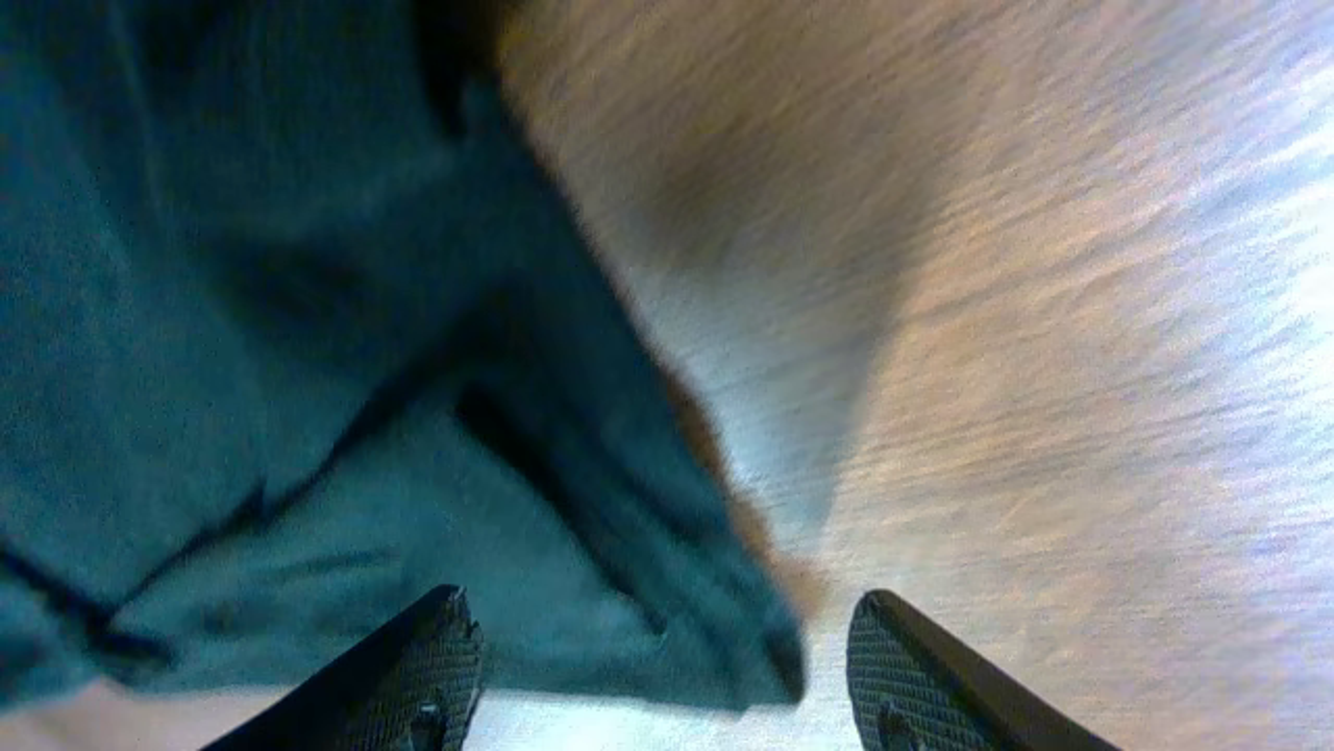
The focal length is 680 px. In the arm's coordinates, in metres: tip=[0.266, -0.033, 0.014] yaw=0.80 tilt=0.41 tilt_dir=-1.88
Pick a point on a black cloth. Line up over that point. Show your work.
Black cloth: pixel (294, 291)
Where the gripper would land: (718, 497)
Gap right in the image ≈ -0.076 m
Gap up in the image ≈ 0.028 m
Image right, in the arm's axes = (cos(yaw), sin(yaw)) = (cos(0.80), sin(0.80)) = (0.697, 0.717)
Image up, in the arm's axes = (-sin(yaw), cos(yaw)) = (-0.717, 0.697)
Move = gap right × image right + gap up × image up = -0.076 × (0.697, 0.717) + 0.028 × (-0.717, 0.697) = (-0.073, -0.035) m
New position = tip + move = (0.266, -0.033) + (-0.073, -0.035) = (0.193, -0.068) m
Length of the move = √((-0.073)² + (-0.035)²) = 0.081 m
Lined up before the move (within 0.02 m)? 0.081 ≥ 0.02, so no
